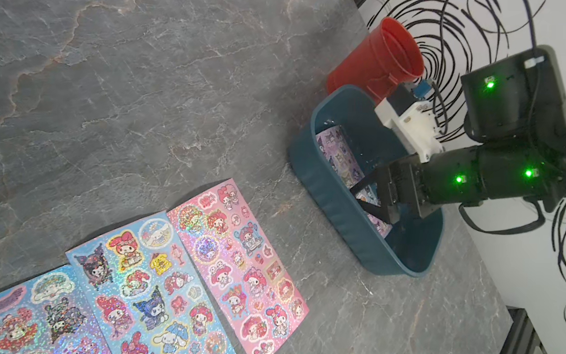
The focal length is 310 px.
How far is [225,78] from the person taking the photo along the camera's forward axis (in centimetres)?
40.2

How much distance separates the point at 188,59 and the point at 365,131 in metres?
0.272

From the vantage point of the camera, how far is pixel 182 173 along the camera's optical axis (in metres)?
0.320

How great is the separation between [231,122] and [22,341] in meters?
0.276

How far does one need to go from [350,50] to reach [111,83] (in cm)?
44.9

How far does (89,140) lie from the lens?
27.8 cm

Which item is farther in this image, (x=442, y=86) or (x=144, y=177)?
(x=442, y=86)

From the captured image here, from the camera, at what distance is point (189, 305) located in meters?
0.272

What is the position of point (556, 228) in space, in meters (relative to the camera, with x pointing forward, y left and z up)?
(0.583, -0.506, -0.092)

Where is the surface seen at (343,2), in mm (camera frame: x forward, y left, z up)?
(669, -124, 336)

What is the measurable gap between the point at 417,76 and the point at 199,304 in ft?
1.344

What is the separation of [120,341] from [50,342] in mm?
47

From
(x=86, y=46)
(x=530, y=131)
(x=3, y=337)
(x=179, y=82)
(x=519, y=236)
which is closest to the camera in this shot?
(x=3, y=337)

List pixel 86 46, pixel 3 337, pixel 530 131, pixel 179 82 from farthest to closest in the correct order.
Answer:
pixel 179 82 → pixel 86 46 → pixel 530 131 → pixel 3 337

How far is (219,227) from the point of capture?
1.035 ft

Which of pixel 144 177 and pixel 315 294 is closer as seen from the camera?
pixel 144 177

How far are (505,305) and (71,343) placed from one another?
0.731 metres

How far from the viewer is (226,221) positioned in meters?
0.323

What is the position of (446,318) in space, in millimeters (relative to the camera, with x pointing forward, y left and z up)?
(490, -262, -215)

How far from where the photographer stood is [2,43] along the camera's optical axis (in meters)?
0.267

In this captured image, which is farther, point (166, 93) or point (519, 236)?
point (519, 236)

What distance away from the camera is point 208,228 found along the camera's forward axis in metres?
0.309

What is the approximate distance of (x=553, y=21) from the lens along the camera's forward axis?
53.2 centimetres
